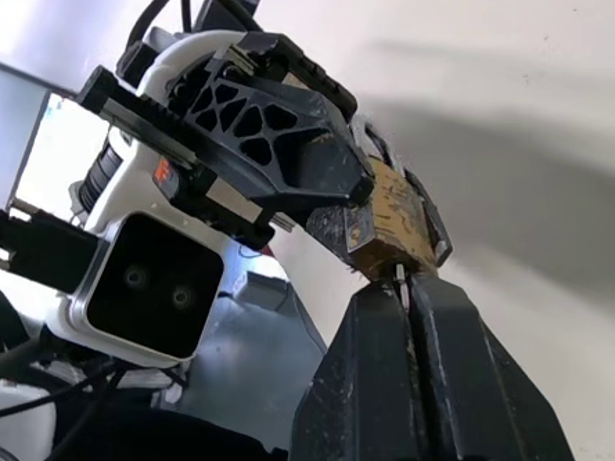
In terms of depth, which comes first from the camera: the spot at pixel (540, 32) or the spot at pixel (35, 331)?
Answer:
Comparing the spot at pixel (540, 32) with the spot at pixel (35, 331), the nearer to the camera is the spot at pixel (540, 32).
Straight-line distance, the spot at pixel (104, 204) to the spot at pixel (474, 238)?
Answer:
As the crow flies, the spot at pixel (104, 204) to the spot at pixel (474, 238) is 0.140 meters.
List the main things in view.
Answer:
In view are a worn brass padlock, a white and black robot arm with a gripper, dark gripper fingers at the bottom, cables and a pale surface.
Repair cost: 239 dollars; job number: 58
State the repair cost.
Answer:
The repair cost is 239 dollars.
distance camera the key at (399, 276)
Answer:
From the viewpoint of this photo, the key at (399, 276) is 0.098 meters away.
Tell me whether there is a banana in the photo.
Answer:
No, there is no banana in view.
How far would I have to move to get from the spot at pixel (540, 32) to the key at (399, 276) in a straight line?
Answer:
The real-world distance between the spot at pixel (540, 32) and the key at (399, 276) is approximately 0.175 meters.
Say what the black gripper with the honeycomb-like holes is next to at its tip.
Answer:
A worn brass-coloured block.
